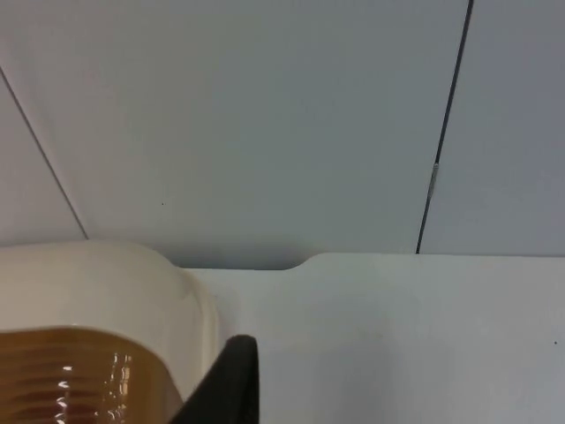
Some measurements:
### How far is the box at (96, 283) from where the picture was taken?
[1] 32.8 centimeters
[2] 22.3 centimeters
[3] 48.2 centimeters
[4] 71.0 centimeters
1

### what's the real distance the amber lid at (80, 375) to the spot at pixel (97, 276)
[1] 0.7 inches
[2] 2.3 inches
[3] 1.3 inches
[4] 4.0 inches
2

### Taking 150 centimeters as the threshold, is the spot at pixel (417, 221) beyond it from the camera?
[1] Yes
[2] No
2

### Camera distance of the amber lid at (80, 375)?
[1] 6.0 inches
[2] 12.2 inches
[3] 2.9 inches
2

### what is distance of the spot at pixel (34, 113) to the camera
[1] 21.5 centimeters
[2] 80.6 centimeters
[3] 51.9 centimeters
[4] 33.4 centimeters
3

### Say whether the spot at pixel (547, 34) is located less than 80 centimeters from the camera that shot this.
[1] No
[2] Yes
2

